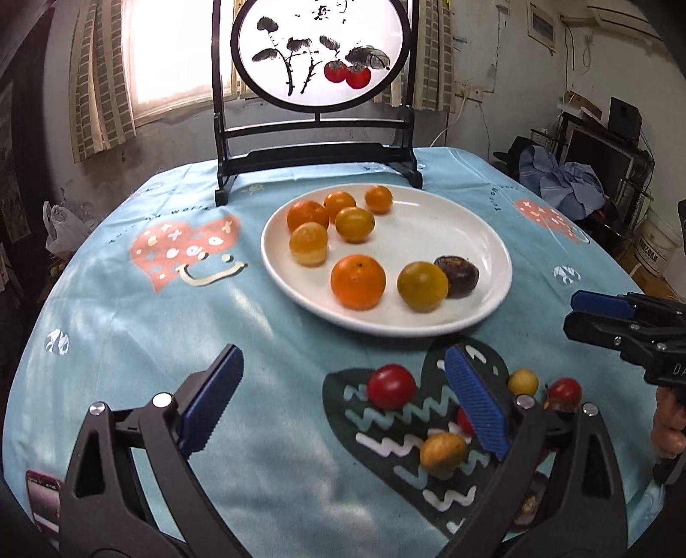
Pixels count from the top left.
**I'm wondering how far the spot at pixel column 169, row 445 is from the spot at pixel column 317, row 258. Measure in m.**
0.209 m

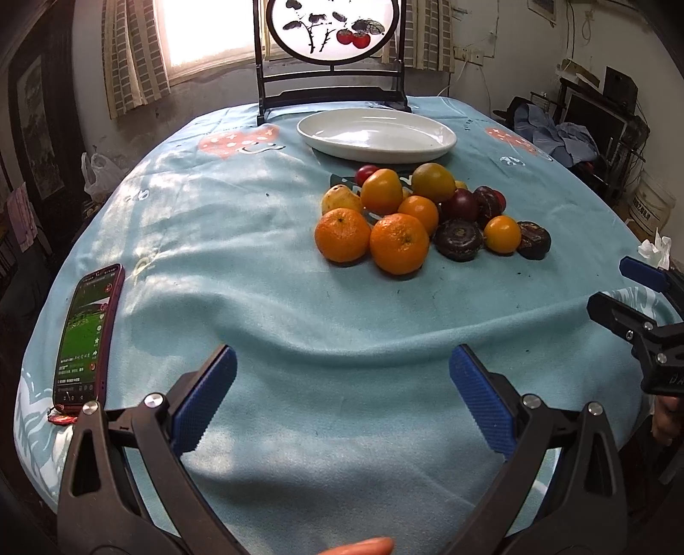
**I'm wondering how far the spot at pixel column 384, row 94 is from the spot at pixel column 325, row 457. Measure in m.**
0.706 m

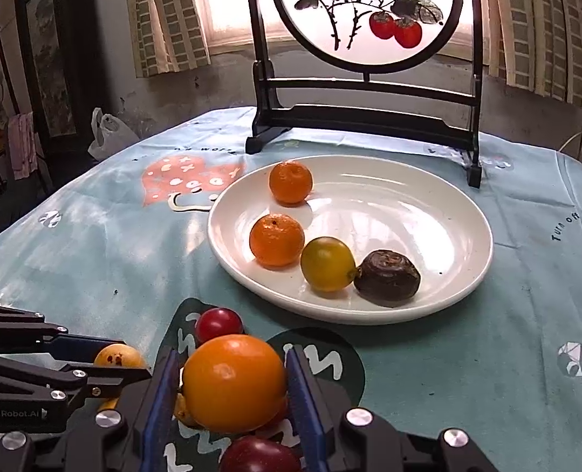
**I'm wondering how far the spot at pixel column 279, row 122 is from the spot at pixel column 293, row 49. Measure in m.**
0.693 m

